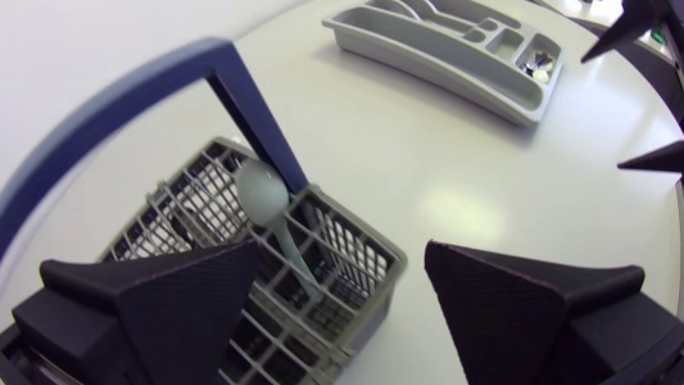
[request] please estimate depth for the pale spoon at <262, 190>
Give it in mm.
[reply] 129 millimeters
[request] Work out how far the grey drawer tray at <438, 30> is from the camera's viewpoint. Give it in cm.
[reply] 36.8 centimeters
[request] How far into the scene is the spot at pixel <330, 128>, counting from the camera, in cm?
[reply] 34.4 centimeters
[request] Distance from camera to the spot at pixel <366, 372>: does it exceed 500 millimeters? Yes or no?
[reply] no
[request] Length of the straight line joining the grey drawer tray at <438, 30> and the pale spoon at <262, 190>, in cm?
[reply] 38.3 centimeters
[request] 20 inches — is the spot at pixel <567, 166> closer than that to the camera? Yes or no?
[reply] yes
